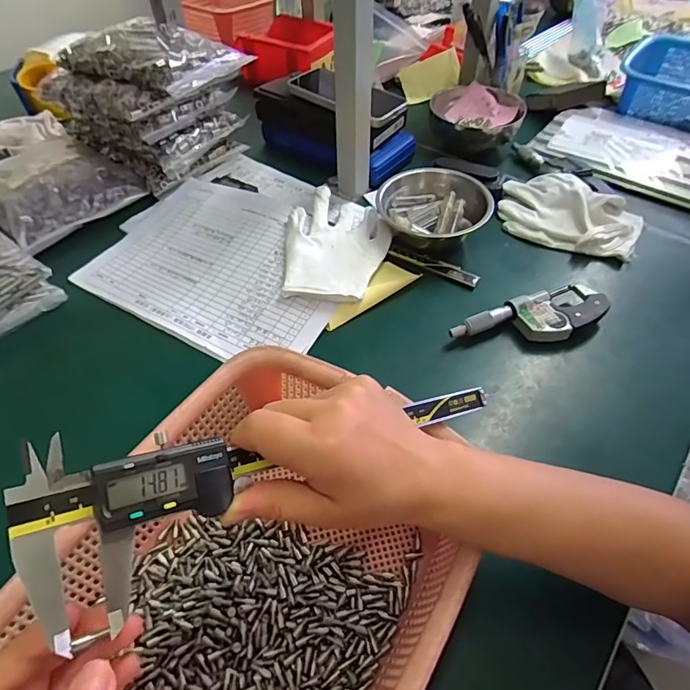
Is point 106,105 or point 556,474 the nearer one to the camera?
point 556,474

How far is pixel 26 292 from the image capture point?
0.494 meters

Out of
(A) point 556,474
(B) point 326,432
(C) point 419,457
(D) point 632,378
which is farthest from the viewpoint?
(D) point 632,378

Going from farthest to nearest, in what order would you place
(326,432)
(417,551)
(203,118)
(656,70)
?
(656,70)
(203,118)
(417,551)
(326,432)

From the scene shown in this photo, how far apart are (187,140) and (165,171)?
54 mm

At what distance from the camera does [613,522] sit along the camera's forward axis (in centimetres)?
26.7

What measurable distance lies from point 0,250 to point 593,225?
659mm

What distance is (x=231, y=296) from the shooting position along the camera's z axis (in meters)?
0.515

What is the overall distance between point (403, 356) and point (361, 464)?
0.832ft

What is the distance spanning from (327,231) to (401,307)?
0.132 m

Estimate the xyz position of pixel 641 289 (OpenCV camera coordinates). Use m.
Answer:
(0.341, -0.064, 0.540)

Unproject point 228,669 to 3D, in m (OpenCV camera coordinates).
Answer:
(-0.072, 0.203, 0.293)

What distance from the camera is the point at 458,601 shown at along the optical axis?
259 millimetres

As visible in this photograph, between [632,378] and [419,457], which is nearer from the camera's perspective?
[419,457]

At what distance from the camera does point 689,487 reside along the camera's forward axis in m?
0.758

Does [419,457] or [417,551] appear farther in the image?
[417,551]

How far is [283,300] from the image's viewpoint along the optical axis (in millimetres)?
499

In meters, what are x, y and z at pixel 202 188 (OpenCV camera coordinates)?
(-0.191, -0.209, 0.628)

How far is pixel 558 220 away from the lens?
0.567m

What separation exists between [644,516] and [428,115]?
1.989 ft

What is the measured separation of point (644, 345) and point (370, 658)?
397mm

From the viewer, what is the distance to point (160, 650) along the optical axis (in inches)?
11.58

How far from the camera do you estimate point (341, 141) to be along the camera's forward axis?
0.575 metres
